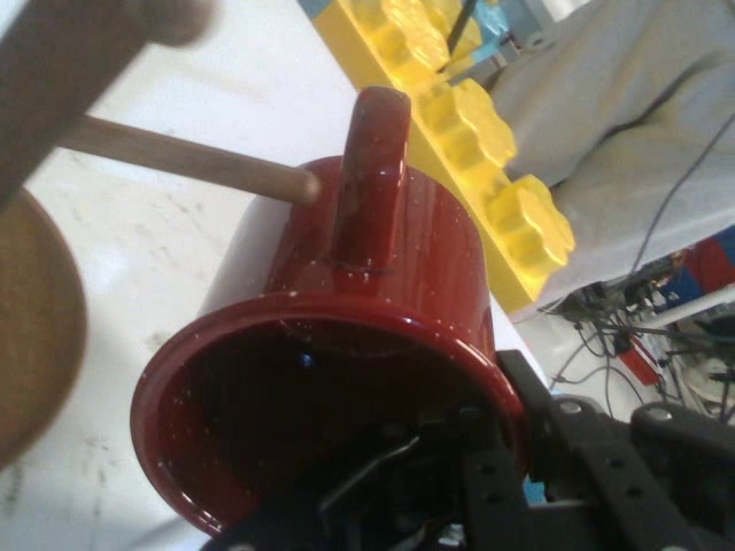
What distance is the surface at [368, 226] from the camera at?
14.2 centimeters.
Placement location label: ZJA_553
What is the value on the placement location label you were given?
ZJA_553
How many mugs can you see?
I can see one mug.
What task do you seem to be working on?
Hanging a mug on a wooden peg
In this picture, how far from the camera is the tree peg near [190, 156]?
18.0 centimeters.
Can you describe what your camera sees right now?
A shiny dark red mug is right in front of me, with my black gripper at its rim and wooden pegs close to its handle. A yellow block with raised knobs sits behind it on a white surface, and a round brown wooden piece is at the left edge. In the background there are grey trousers and a tangle of cables.
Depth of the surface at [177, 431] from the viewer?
17.6 centimeters.
